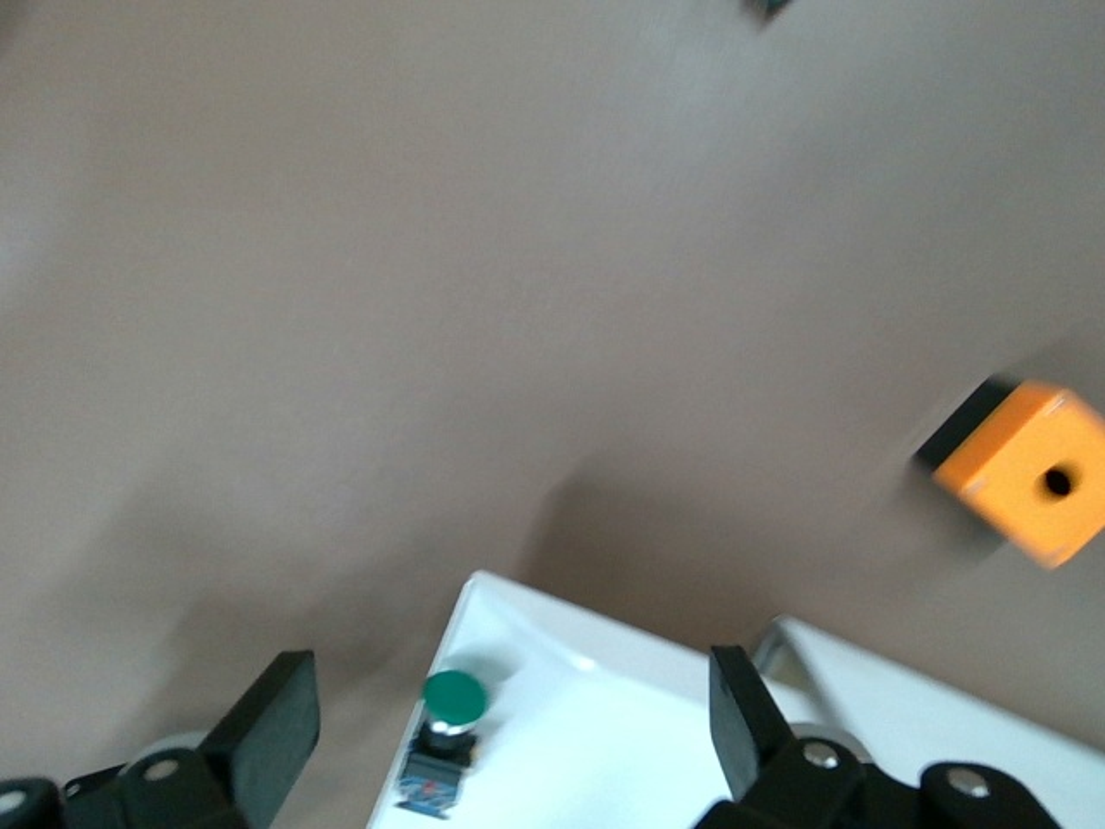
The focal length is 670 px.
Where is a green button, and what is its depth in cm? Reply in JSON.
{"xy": [454, 698], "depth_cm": 36.9}
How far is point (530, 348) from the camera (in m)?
0.43
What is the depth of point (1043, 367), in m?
0.42
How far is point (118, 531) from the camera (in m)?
0.47
